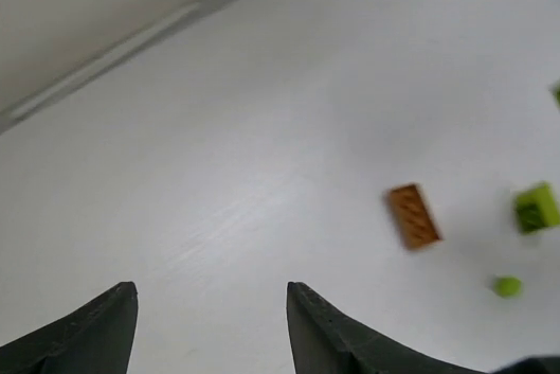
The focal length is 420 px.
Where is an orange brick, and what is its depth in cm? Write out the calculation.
Location: (416, 224)
Endpoints: (401, 186), (425, 245)
Size in the image = sqrt((425 - 401)^2 + (245 - 186)^2) = 64 px
Real size ≈ 6.3 cm
Distance from the camera = focal length * real size / size in the image = 420 * 6.3 / 64 = 41.3 cm
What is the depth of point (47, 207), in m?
0.380
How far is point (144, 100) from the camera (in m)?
0.418
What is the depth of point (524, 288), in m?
0.413
